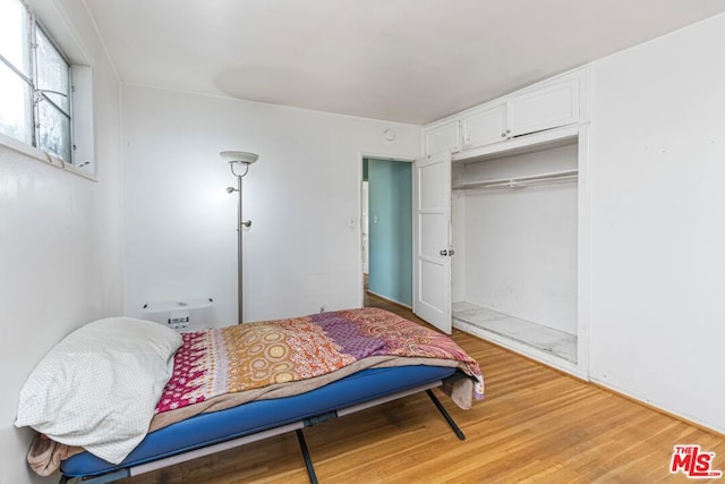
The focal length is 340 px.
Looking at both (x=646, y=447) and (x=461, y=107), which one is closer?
(x=646, y=447)

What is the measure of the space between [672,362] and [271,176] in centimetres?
356

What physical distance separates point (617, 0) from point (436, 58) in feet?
3.54

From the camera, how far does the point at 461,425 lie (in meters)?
2.13

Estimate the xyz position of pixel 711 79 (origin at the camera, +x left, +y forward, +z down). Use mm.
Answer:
(-2111, 2047, -978)

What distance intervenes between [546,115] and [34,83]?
339 centimetres

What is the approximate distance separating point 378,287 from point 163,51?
4.37m

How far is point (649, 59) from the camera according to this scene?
90.7 inches

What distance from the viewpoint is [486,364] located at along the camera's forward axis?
305 cm

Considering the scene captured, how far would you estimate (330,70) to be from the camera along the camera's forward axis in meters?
2.73

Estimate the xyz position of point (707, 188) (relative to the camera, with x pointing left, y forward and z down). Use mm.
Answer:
(-2113, 2076, -326)

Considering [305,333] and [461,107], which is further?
[461,107]

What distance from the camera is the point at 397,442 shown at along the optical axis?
1.96 m

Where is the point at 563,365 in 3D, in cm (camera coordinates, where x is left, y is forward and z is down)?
(-171, 288, 105)

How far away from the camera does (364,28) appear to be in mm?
2143

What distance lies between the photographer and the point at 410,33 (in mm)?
2188

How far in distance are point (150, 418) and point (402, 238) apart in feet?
13.6

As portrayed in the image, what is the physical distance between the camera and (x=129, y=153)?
2967 millimetres

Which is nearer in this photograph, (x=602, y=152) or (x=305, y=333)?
(x=305, y=333)

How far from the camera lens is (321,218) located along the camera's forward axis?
3760 mm

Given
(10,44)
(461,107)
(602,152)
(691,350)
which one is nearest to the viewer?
(10,44)

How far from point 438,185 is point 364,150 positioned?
3.15 ft

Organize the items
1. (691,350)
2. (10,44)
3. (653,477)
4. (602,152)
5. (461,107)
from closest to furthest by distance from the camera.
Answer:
(10,44) → (653,477) → (691,350) → (602,152) → (461,107)
